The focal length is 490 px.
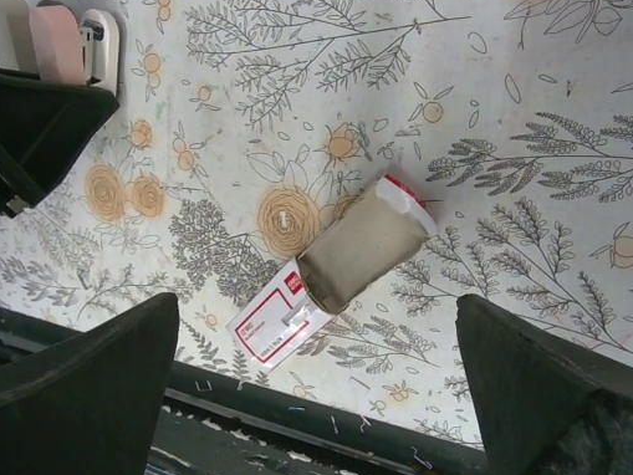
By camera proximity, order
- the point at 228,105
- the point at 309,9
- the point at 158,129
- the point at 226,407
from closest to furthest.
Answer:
the point at 309,9, the point at 228,105, the point at 158,129, the point at 226,407

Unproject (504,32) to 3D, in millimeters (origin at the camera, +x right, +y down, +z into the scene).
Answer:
(78, -85, 202)

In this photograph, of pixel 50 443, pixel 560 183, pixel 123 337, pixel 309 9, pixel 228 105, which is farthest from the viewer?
pixel 228 105

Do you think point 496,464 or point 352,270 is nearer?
point 496,464

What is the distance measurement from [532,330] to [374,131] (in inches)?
5.82

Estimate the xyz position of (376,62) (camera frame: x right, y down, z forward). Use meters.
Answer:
(0.028, -0.082, 0.229)

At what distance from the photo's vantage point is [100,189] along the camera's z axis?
338 millimetres

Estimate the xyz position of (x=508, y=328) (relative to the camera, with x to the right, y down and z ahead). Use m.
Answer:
(0.044, 0.021, 0.110)

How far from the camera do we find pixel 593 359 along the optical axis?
91mm

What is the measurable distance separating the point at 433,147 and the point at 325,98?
0.060 metres

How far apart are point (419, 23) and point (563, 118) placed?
75mm

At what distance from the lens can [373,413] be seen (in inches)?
10.63

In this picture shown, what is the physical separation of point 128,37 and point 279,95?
0.112 m

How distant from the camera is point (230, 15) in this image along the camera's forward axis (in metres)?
0.260

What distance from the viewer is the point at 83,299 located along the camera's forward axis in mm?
374

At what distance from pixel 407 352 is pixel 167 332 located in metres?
0.151

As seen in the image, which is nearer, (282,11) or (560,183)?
(560,183)

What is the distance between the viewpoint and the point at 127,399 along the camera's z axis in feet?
0.361

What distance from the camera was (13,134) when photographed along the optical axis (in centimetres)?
24.8

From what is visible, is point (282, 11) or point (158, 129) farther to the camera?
point (158, 129)

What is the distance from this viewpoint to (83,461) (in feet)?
0.296

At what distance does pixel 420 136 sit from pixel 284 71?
3.15 inches

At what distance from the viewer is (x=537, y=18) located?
0.195 m
